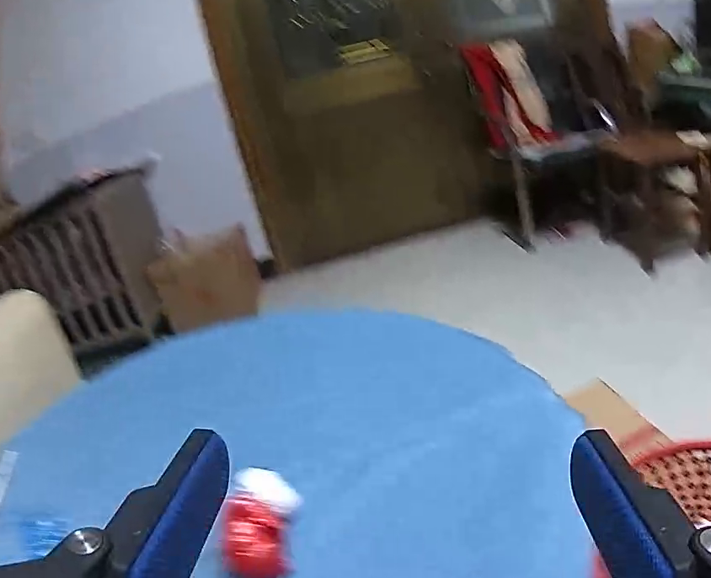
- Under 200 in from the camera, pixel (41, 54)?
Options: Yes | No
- Yes
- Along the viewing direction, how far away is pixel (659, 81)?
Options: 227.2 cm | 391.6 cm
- 227.2 cm
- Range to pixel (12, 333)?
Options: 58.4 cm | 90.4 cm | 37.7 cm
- 90.4 cm
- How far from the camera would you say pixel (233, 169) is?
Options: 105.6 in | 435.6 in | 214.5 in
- 105.6 in
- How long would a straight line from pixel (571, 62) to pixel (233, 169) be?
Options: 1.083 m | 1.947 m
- 1.947 m
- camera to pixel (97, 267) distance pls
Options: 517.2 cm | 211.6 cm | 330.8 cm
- 211.6 cm
